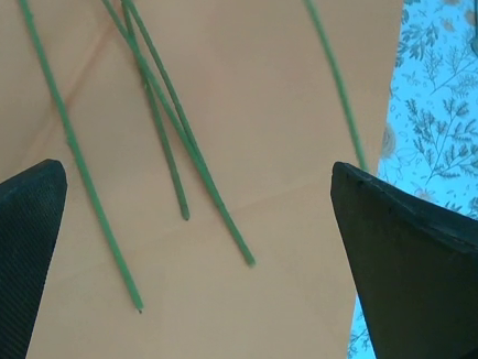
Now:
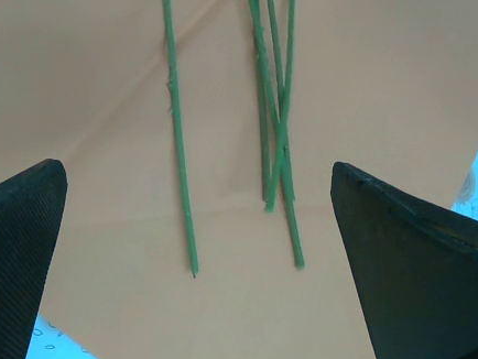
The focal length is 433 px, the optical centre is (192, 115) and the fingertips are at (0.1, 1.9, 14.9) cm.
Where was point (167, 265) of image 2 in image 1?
[110, 310]
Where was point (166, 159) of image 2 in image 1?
[84, 210]
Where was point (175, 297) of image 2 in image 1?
[127, 339]
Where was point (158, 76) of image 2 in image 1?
[55, 137]
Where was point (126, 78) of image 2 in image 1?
[24, 149]
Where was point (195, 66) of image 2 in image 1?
[89, 115]
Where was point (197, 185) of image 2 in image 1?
[122, 225]
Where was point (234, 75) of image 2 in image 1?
[129, 110]
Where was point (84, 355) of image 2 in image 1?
out of view
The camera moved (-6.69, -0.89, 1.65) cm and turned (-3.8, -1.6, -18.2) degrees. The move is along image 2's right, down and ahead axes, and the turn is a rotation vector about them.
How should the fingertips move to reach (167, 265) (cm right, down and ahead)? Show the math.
Match in image 1: (110, 310)
Lens distortion: small
Without the rotation = (110, 310) rotated by (3.8, 1.6, 18.2) degrees = (74, 244)
Parallax in x = 74 - 167 = -93 px
Pixels from centre = 74 - 192 = -118 px
Depth = (focal length * move right - pixels from centre * move ahead) / parallax = (433 * (-6.69) - (-118) * 1.65) / (-93) = (-2896.77 - (-194.7)) / (-93) = -2702.07 / (-93) = 29.1 cm
Right of the camera = (x - centre x) * depth / focal length = (167 - 192) * 29.1 / 433 = -1.7 cm
Down from the camera = (y - centre y) * depth / focal length = (265 - 115) * 29.1 / 433 = 10.1 cm
From the fingertips = (right, down, depth) - fingertips = (-1.7, 10.1, 29.1) - (0.1, 1.9, 14.9) = (-1.8, 8.2, 14.2) cm
Between the fingers? no
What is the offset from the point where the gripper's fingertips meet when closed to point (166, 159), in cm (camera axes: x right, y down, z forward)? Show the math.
Match in image 1: (84, 210)
Lens distortion: small
Without the rotation = (84, 210) rotated by (3.8, 1.6, 18.2) degrees = (78, 144)
Parallax in x = 78 - 166 = -88 px
Pixels from centre = 78 - 192 = -114 px
Depth = (focal length * move right - pixels from centre * move ahead) / parallax = (433 * (-6.69) - (-114) * 1.65) / (-88) = (-2896.77 - (-188.1)) / (-88) = -2708.67 / (-88) = 30.8 cm
Right of the camera = (x - centre x) * depth / focal length = (166 - 192) * 30.8 / 433 = -1.8 cm
Down from the camera = (y - centre y) * depth / focal length = (159 - 115) * 30.8 / 433 = 3.1 cm
From the fingertips = (right, down, depth) - fingertips = (-1.8, 3.1, 30.8) - (0.1, 1.9, 14.9) = (-1.9, 1.2, 15.9) cm
Between the fingers? no
